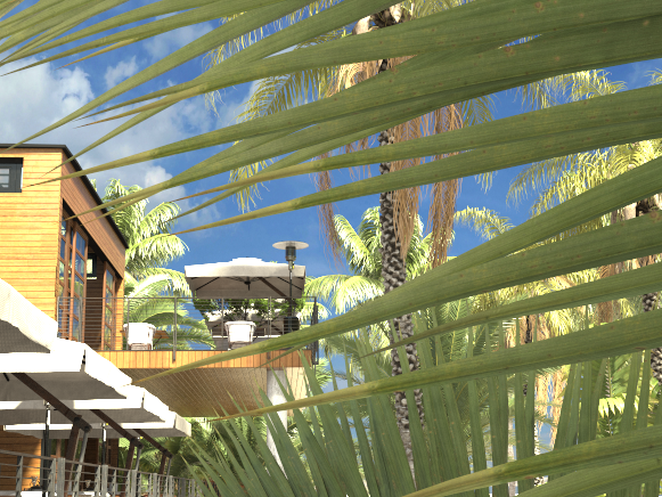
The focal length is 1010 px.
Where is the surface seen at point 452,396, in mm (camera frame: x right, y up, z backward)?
(133, -161, -1094)

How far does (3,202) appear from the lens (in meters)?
18.7

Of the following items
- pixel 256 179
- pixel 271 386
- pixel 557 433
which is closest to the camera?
pixel 256 179

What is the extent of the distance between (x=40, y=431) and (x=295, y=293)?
7528 millimetres

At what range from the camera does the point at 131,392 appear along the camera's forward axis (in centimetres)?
1104

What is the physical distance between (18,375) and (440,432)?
8.34m

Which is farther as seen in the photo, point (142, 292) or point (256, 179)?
point (142, 292)

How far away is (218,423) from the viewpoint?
3008cm

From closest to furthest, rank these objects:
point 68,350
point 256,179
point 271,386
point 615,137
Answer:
point 256,179 < point 615,137 < point 68,350 < point 271,386

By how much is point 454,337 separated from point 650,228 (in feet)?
56.6

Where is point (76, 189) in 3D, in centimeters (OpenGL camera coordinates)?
(-505, 116, -2030)

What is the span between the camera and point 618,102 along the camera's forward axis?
0.79 ft

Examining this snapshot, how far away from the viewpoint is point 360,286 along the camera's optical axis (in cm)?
4545

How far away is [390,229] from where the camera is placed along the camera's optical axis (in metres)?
15.7

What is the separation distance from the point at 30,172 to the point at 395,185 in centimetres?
1943

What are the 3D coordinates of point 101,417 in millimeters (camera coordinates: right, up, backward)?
(-2743, -2031, -12123)

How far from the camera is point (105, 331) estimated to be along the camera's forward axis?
24038 mm

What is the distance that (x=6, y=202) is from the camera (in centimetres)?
1866

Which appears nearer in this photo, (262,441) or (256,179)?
(256,179)

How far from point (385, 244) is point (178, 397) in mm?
9836

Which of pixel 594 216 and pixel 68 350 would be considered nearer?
pixel 594 216

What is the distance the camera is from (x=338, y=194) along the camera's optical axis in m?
0.25

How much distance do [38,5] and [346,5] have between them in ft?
0.51
